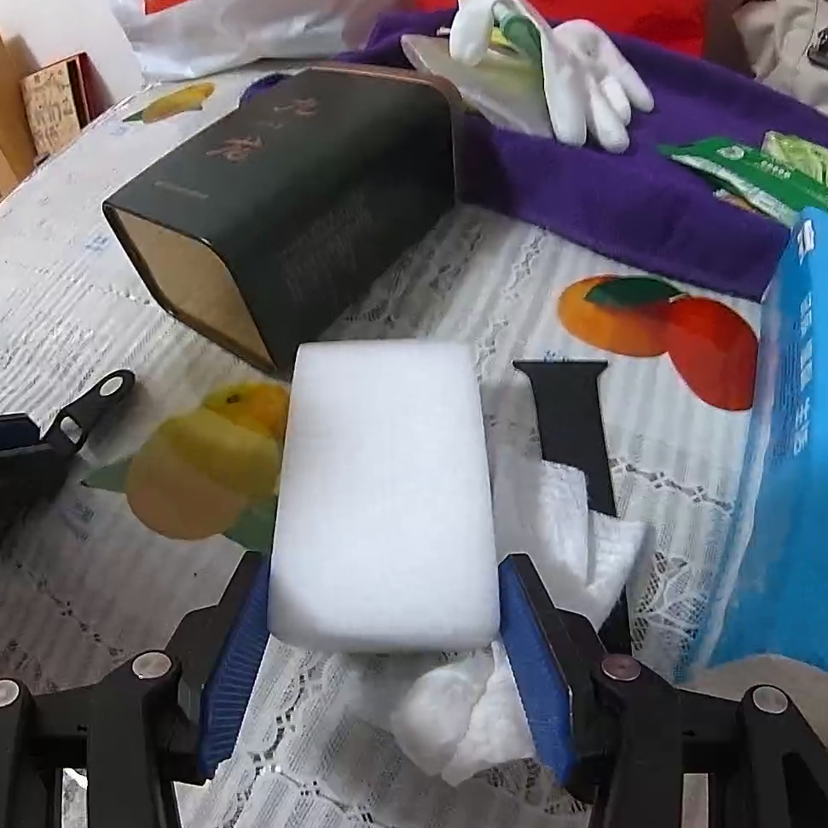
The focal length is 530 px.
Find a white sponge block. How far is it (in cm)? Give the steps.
Position in the image: (382, 553)
Opposite edges: (279, 496), (490, 496)
Size in the image = 490 - 279 = 211 px
Actual size ≈ 4.9 cm
Depth = focal length * actual size / size in the image = 530 * 4.9 / 211 = 12.3 cm
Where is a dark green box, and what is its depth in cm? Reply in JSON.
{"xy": [273, 219], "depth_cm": 13.7}
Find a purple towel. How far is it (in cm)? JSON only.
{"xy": [638, 207], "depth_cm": 17.0}
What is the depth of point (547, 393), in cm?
16.4
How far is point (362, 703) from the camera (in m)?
0.121
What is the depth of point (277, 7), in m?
0.291
